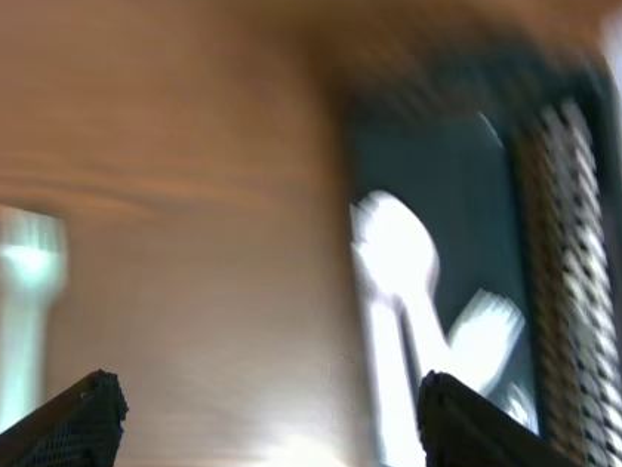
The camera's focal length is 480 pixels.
Can you tell how far the spot at pixel <129, 433> is from the camera?
29.8 centimetres.
What's the distance to the spot at pixel <175, 144> from the camera position?
30.1 centimetres.
The spot at pixel <370, 25> is how far from the spot at pixel <256, 454>?
28.4 centimetres.
depth of the spot at pixel <54, 282>
29.4 centimetres.
